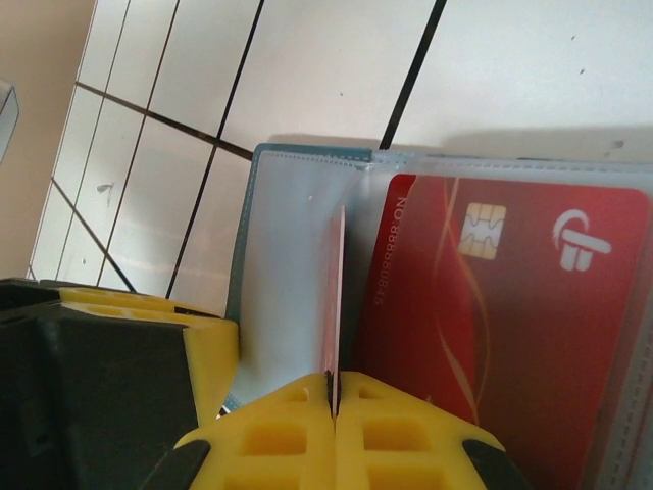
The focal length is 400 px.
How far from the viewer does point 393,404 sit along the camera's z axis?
0.074 metres

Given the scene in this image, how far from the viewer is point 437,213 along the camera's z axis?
0.095 meters

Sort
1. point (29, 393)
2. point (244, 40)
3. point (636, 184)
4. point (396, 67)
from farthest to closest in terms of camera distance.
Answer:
point (244, 40)
point (396, 67)
point (29, 393)
point (636, 184)

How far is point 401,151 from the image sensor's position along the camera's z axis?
0.118 metres

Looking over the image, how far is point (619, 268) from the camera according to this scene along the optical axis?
0.069 m

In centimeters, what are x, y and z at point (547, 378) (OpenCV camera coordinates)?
(4.1, 2.4, 7.5)

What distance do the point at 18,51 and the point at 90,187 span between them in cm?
22.7

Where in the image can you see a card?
[336, 307]

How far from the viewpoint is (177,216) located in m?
0.212

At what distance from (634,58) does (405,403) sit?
0.084 metres

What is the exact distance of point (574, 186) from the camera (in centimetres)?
7.5

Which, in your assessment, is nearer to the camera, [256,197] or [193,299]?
[256,197]

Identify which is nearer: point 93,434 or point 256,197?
point 93,434

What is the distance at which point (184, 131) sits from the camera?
0.219 m

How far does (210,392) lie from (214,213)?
0.087 m

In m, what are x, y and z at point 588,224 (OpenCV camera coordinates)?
(0.047, -0.005, 0.072)

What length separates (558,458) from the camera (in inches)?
2.90

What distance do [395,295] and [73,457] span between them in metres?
0.096
